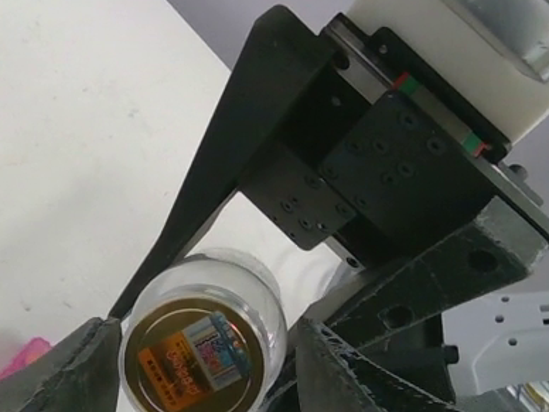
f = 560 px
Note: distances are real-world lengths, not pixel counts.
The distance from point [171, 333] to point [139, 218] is 339 millimetres.
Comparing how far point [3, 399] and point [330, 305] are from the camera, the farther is point [330, 305].
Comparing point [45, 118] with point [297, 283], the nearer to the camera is point [45, 118].
